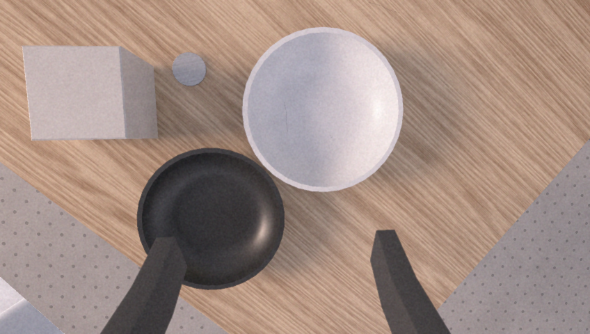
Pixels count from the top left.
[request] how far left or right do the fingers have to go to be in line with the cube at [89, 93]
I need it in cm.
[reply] left: 9.5
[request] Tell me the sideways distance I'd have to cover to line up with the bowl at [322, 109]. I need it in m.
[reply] right: 0.029
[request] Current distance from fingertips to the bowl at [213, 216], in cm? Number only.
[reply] 8.4
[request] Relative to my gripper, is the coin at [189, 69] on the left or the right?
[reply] left
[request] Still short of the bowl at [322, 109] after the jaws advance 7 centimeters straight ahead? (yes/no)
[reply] yes
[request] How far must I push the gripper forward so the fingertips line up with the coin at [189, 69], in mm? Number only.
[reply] 112
